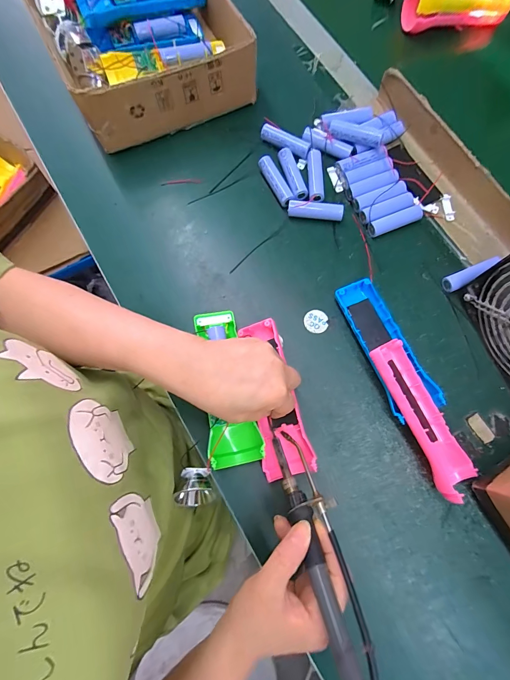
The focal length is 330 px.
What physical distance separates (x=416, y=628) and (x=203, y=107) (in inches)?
23.91

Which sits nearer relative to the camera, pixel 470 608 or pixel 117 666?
pixel 117 666

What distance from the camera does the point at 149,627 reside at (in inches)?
11.60

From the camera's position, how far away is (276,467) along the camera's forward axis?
31.7cm

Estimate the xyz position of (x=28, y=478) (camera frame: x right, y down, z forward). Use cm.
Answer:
(-11.3, 7.0, 17.3)

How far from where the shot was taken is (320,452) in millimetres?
327

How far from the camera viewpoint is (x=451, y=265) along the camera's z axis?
373mm

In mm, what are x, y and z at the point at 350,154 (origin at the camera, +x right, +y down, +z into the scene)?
(122, -232, 405)

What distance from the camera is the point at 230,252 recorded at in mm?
390

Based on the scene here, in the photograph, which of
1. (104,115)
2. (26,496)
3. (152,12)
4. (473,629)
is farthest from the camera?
(152,12)

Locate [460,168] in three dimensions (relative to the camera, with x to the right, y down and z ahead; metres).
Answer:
(0.243, -0.201, 0.368)

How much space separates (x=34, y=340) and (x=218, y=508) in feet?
0.91

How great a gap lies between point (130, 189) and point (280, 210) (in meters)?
0.19

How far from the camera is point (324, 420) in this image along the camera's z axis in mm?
335

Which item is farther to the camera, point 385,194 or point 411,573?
point 385,194

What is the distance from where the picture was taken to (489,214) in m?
0.37

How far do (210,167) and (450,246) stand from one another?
12.31 inches

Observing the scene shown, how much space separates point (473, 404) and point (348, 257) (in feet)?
0.70

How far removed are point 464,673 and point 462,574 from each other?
0.08 m

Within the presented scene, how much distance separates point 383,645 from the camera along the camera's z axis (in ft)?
0.93

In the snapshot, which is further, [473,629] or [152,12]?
[152,12]

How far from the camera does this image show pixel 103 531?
0.20 metres

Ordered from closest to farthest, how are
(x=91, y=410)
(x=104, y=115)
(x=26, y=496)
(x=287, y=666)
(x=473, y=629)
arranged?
(x=26, y=496) < (x=91, y=410) < (x=473, y=629) < (x=104, y=115) < (x=287, y=666)
